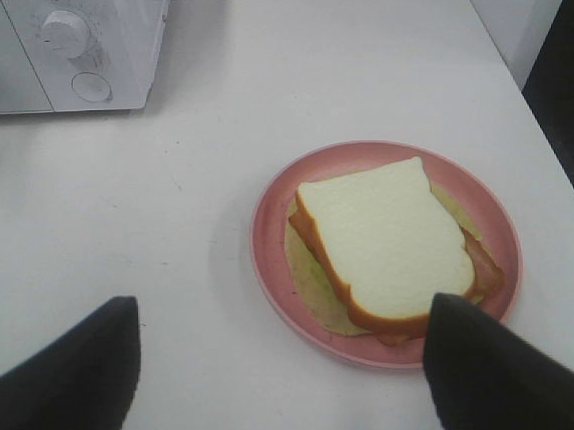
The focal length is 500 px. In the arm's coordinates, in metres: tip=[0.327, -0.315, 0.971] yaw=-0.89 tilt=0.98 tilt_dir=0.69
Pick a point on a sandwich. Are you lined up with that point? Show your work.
Sandwich: pixel (383, 241)
Spot straight below the gripper: below the image
Error right in the image: about 0.075 m
Error up in the image: about 0.143 m
Image right, in the arm's axes = (cos(yaw), sin(yaw)) = (cos(-0.89), sin(-0.89)) = (0.629, -0.777)
Image up, in the arm's axes = (-sin(yaw), cos(yaw)) = (0.777, 0.629)
Move = error right * image right + error up * image up = 0.075 * (0.629, -0.777) + 0.143 * (0.777, 0.629) = (0.158, 0.032) m
New position = tip + move = (0.327, -0.315) + (0.158, 0.032) = (0.485, -0.283) m
Length of the move = sqrt(0.158^2 + 0.032^2) = 0.161 m
Lined up (within 0.02 m)? 0.161 >= 0.02, so no
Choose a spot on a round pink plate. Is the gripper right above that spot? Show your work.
Round pink plate: pixel (274, 270)
Spot straight below the gripper: below the image
Error right in the image: about -0.004 m
Error up in the image: about 0.142 m
Image right, in the arm's axes = (cos(yaw), sin(yaw)) = (cos(-0.89), sin(-0.89)) = (0.629, -0.777)
Image up, in the arm's axes = (-sin(yaw), cos(yaw)) = (0.777, 0.629)
Move = error right * image right + error up * image up = -0.004 * (0.629, -0.777) + 0.142 * (0.777, 0.629) = (0.108, 0.092) m
New position = tip + move = (0.327, -0.315) + (0.108, 0.092) = (0.435, -0.223) m
Length of the move = sqrt(0.108^2 + 0.092^2) = 0.142 m
Lined up (within 0.02 m)? 0.142 >= 0.02, so no
